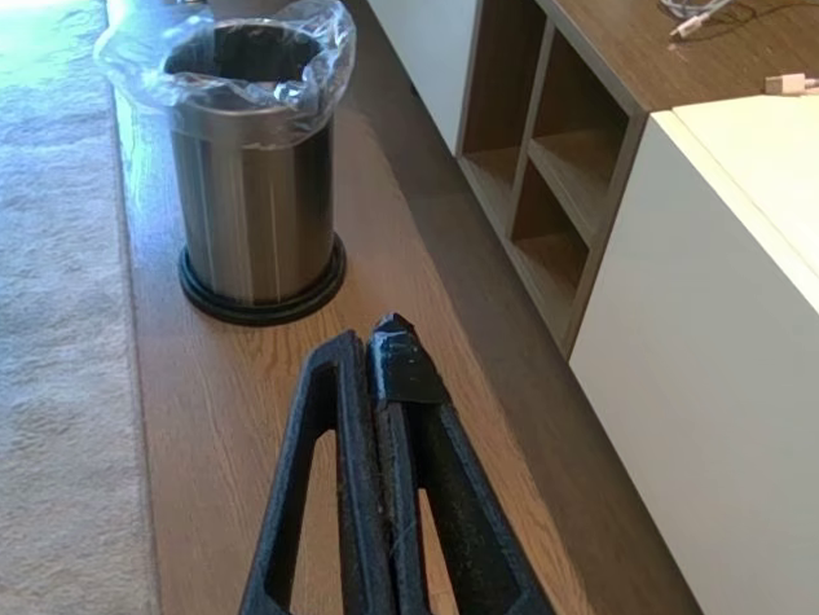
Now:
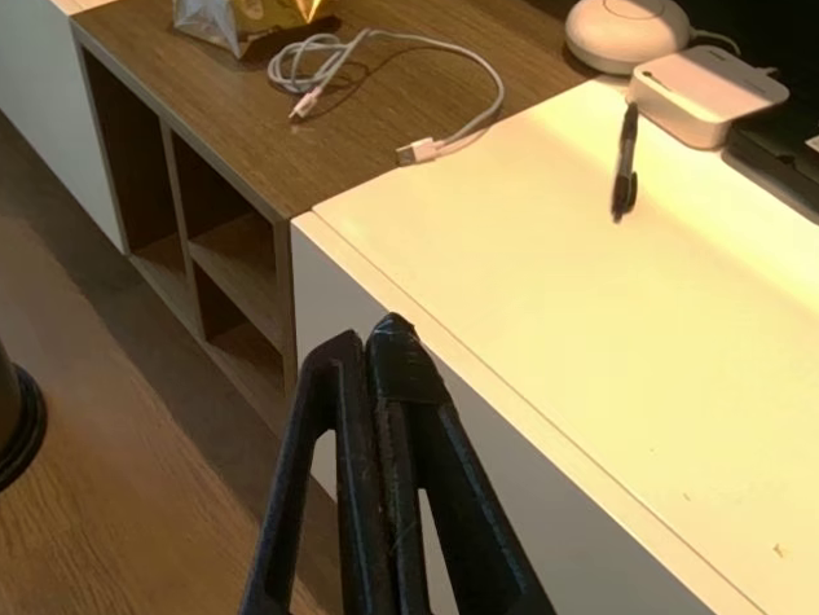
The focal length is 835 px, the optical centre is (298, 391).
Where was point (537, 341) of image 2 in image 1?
out of view
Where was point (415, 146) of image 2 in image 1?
[785, 79]
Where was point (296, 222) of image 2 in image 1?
[656, 116]
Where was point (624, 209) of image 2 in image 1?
out of view
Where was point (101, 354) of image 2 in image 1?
[404, 240]
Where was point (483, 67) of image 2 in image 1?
out of view
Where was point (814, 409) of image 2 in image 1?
out of view
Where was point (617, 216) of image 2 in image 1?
out of view
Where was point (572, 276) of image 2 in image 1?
out of view
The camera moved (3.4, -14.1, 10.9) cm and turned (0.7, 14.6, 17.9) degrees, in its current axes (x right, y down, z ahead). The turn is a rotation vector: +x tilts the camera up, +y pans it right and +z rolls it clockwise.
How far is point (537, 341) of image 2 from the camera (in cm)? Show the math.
Match in image 1: out of view, so can't triangulate
Depth by eye ≈ 51.8 cm
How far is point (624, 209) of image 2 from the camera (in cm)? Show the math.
Match in image 1: out of view, so can't triangulate
Depth by eye ≈ 59.1 cm
